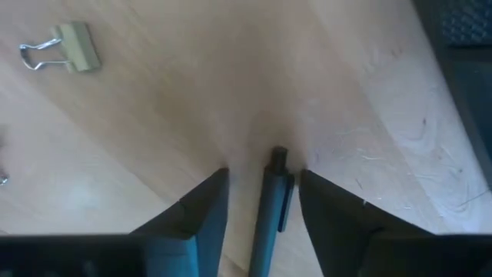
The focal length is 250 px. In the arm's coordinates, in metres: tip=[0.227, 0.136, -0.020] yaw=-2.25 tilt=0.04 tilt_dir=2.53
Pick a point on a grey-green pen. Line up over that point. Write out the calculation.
Grey-green pen: pixel (270, 211)
Going straight down, the gripper lands at: (269, 180)
Error right in the image ≈ -0.001 m
Error up in the image ≈ -0.006 m
Image right, in the arm's axes = (cos(yaw), sin(yaw)) = (cos(-2.25), sin(-2.25)) = (-0.628, -0.778)
Image up, in the arm's axes = (-sin(yaw), cos(yaw)) = (0.778, -0.628)
Move = error right × image right + error up × image up = -0.001 × (-0.628, -0.778) + (-0.006) × (0.778, -0.628) = (-0.004, 0.005) m
New position = tip + move = (0.227, 0.136) + (-0.004, 0.005) = (0.223, 0.141) m
Distance to move = √((-0.004)² + 0.005²) = 0.006 m
Lined up before the move (within 0.02 m)? 0.006 < 0.02, so yes
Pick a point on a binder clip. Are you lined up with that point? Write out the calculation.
Binder clip: pixel (66, 47)
Going straight down, the gripper lands at: (269, 180)
Error right in the image ≈ -0.064 m
Error up in the image ≈ 0.056 m
Image right, in the arm's axes = (cos(yaw), sin(yaw)) = (cos(-2.25), sin(-2.25)) = (-0.628, -0.778)
Image up, in the arm's axes = (-sin(yaw), cos(yaw)) = (0.778, -0.628)
Move = error right × image right + error up × image up = -0.064 × (-0.628, -0.778) + 0.056 × (0.778, -0.628) = (0.084, 0.015) m
New position = tip + move = (0.227, 0.136) + (0.084, 0.015) = (0.311, 0.151) m
Distance to move = √(0.084² + 0.015²) = 0.085 m
Lined up (within 0.02 m)? 0.085 ≥ 0.02, so no
